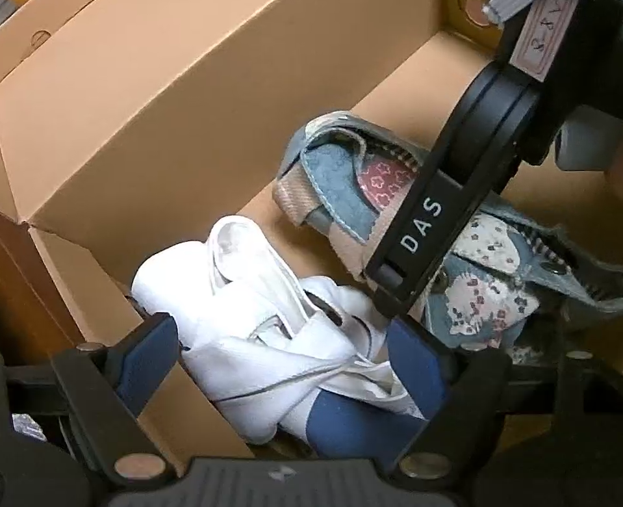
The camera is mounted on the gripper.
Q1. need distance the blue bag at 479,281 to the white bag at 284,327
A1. Somewhere around 0.091 metres.

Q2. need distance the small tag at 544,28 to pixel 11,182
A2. Somewhere around 0.250 metres.

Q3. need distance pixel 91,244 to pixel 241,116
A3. Somewhere around 0.105 metres.

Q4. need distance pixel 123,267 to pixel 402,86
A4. Somewhere around 0.212 metres.

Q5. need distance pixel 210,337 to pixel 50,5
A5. Somewhere around 0.306 metres.

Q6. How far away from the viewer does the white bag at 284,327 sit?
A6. It's about 0.216 metres away.

